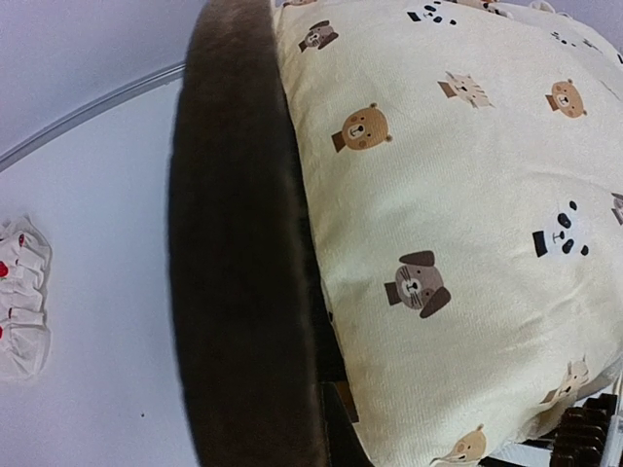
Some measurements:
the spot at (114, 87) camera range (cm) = 40.3
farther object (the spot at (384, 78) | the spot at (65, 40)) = spot at (65, 40)
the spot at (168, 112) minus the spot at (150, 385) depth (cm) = 11.1
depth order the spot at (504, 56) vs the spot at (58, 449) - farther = spot at (58, 449)
